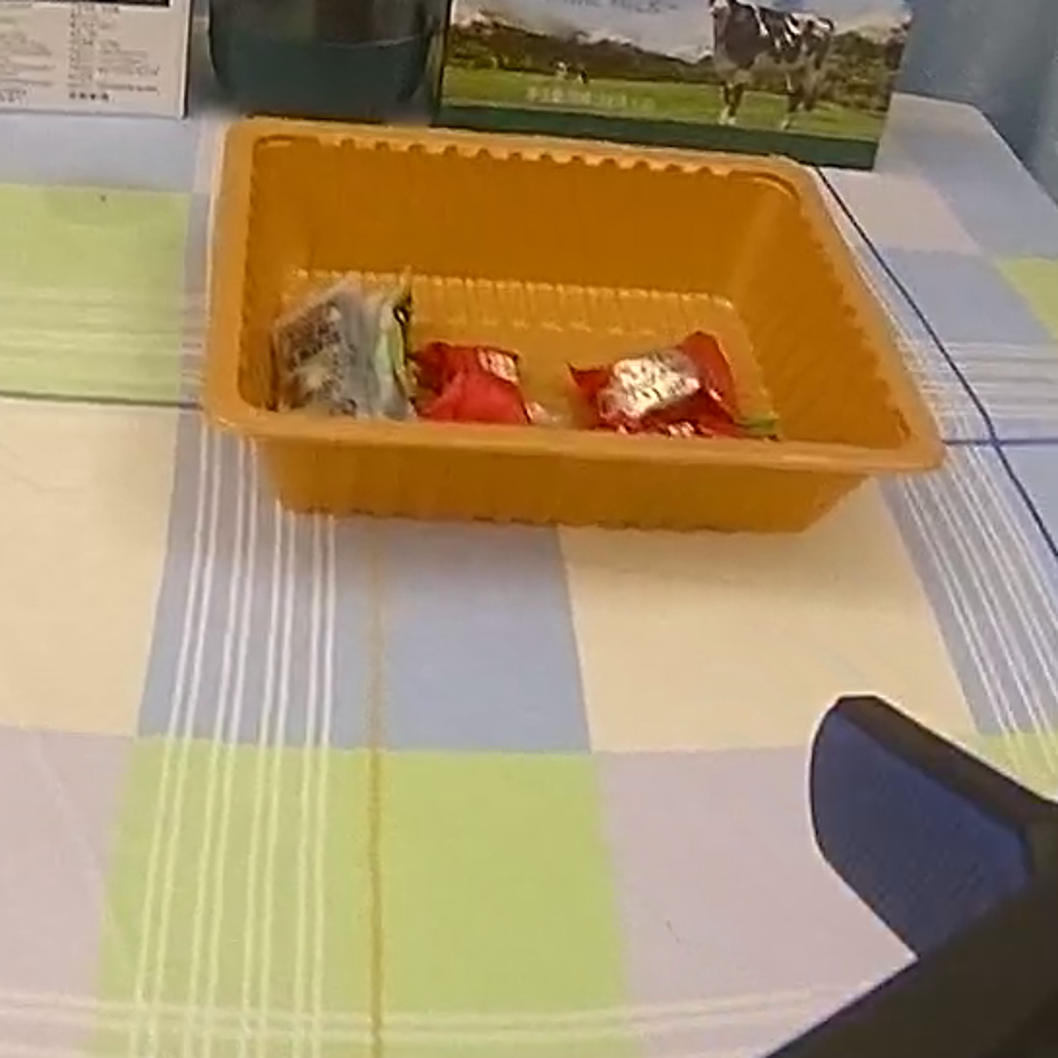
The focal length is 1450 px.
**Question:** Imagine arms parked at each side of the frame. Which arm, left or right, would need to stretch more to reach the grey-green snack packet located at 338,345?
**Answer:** Right.

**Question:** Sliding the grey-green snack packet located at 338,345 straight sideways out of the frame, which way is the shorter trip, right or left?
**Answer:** Left.

